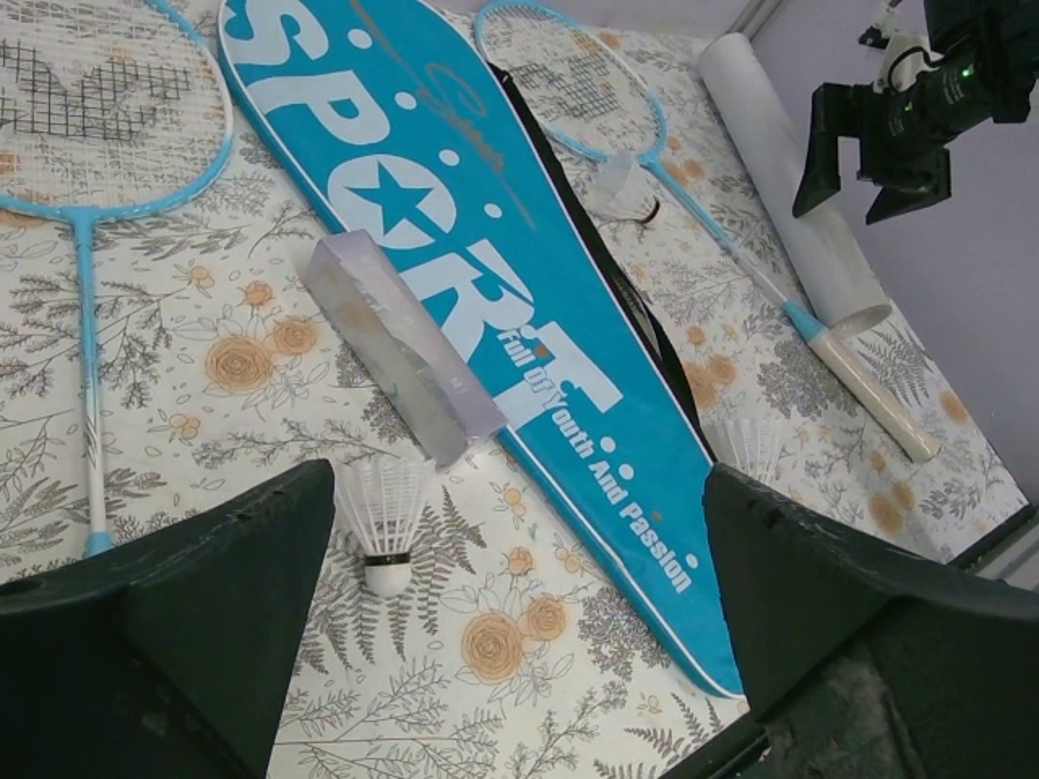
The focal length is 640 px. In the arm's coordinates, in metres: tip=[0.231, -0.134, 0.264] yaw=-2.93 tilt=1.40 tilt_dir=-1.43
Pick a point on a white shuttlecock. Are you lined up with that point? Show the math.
White shuttlecock: pixel (380, 490)
Where the gripper would land if lowered straight down: (340, 637)
Error right in the picture ≈ 0.004 m
Error up in the picture ≈ 0.072 m
Picture right, in the arm's axes = (cos(yaw), sin(yaw)) = (cos(-2.93), sin(-2.93)) = (-0.978, -0.210)
Picture up, in the arm's axes = (-sin(yaw), cos(yaw)) = (0.210, -0.978)
Move = error right * picture right + error up * picture up = 0.004 * (-0.978, -0.210) + 0.072 * (0.210, -0.978) = (0.011, -0.071) m
Target = tip + move = (0.231, -0.134) + (0.011, -0.071) = (0.242, -0.205) m
Distance to move = sqrt(0.011^2 + (-0.071)^2) = 0.072 m
Lined up (within 0.02 m)? 0.072 >= 0.02, so no
